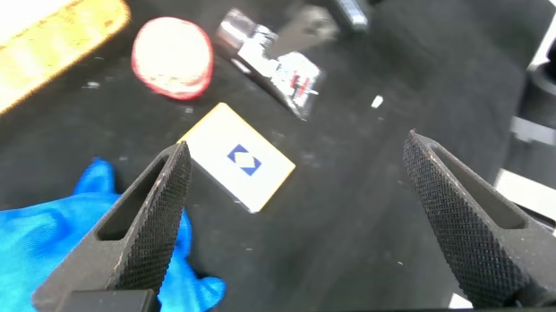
Query: Find the distance between the spot at [98, 245] and the camera. Use centimeters.
Result: 7.1 centimeters.
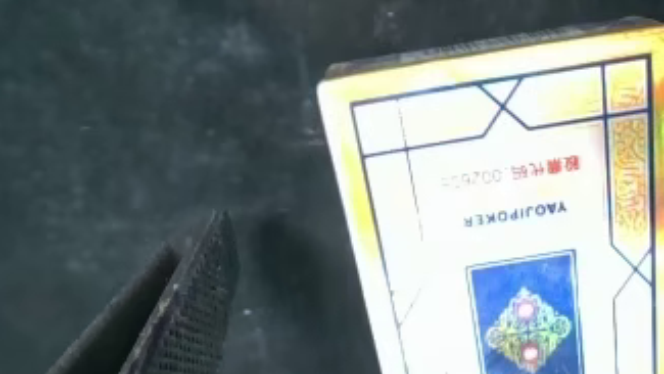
Query: Find the distance between the spot at [338, 119] and the camera. Use centimeters.
Result: 11.6 centimeters.
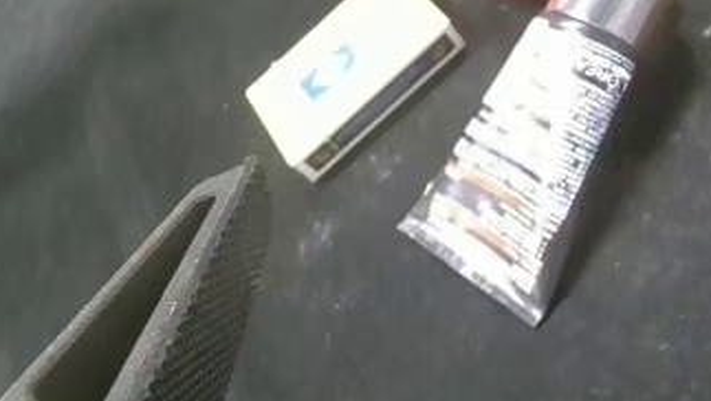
Query: Find the distance between the spot at [399, 349] and the camera. Use centimeters.
Result: 28.0 centimeters.
